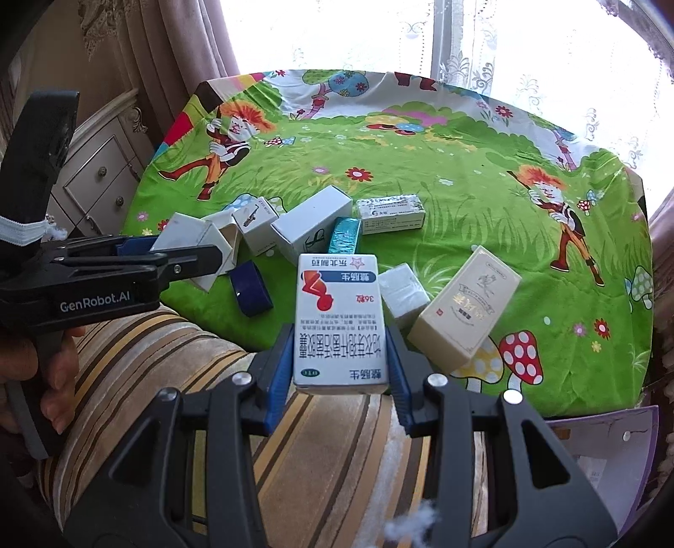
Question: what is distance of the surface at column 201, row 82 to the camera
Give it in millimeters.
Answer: 365 mm

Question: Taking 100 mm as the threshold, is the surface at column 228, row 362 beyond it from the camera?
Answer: Yes

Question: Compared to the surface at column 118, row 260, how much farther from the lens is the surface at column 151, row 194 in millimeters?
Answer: 226 mm

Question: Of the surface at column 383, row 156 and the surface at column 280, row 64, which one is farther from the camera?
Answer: The surface at column 280, row 64

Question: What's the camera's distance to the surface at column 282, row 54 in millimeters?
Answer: 568 mm

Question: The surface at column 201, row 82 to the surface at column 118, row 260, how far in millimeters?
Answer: 478 mm

